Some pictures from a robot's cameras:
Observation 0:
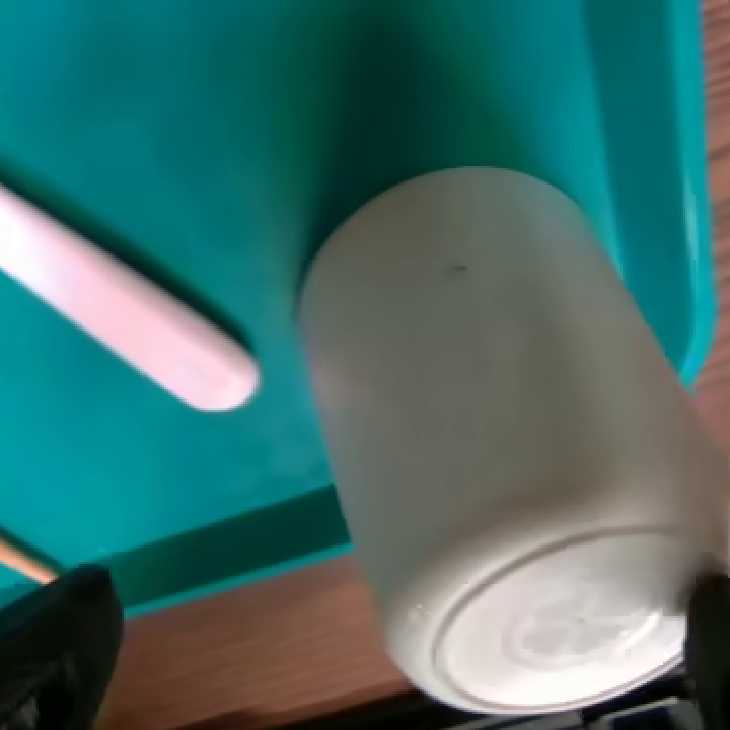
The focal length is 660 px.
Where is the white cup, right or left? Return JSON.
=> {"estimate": "right"}
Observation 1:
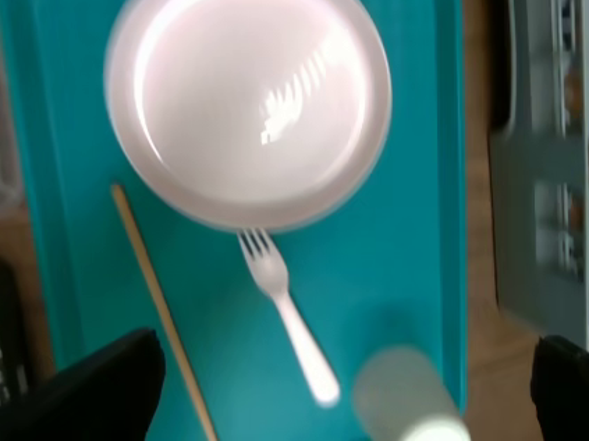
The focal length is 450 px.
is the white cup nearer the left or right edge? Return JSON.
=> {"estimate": "right"}
